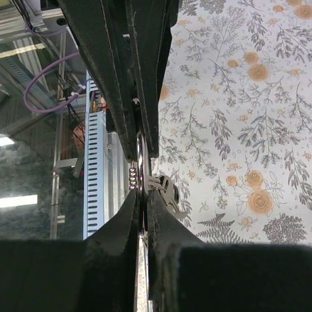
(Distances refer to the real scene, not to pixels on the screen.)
**Question:** I'm wondering how far the point at (226, 220) is from the point at (224, 169).
**Answer:** 9.2 cm

**Question:** The point at (226, 220) and the point at (122, 279): which is further from the camera?
**Answer:** the point at (226, 220)

**Question:** Compute the depth of the point at (257, 237) in camera coordinates.
**Answer:** 42.9 cm

**Question:** What's the depth of the point at (288, 54) in this frame?
**Answer:** 54.2 cm

